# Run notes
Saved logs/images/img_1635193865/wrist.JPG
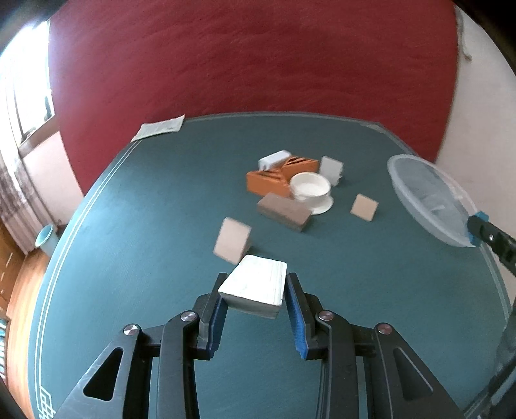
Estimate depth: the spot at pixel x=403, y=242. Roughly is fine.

21cm

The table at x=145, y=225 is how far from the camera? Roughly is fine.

23cm

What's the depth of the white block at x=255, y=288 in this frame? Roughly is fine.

10cm

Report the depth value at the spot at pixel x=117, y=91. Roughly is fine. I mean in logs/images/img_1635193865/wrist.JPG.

42cm

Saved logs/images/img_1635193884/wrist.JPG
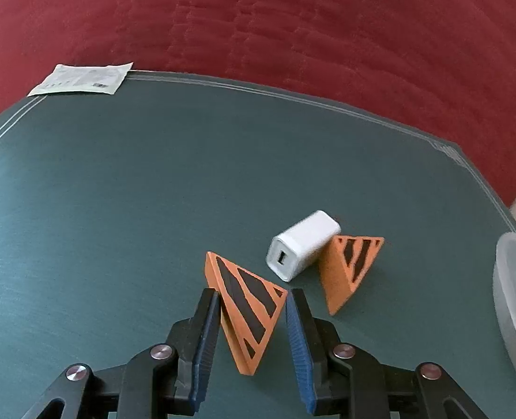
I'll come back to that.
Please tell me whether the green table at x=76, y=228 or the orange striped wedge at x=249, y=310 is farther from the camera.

The green table

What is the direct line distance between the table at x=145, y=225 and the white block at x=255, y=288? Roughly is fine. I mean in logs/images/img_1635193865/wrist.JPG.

20cm

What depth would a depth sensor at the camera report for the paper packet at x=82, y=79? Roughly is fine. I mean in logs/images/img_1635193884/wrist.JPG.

34cm

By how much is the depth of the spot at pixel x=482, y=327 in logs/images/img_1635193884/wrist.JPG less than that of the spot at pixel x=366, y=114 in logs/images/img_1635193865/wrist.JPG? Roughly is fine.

39cm

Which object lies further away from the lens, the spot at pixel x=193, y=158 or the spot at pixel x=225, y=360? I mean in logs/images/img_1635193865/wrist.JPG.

The spot at pixel x=193, y=158

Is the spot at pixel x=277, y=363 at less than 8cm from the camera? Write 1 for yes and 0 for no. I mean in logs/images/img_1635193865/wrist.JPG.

0

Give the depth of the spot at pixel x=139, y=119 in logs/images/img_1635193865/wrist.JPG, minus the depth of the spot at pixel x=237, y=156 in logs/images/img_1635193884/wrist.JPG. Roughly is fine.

24cm

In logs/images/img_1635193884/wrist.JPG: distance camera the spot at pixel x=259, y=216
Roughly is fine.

21cm

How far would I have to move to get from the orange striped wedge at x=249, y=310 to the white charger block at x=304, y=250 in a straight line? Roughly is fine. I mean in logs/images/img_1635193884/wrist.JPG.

6cm

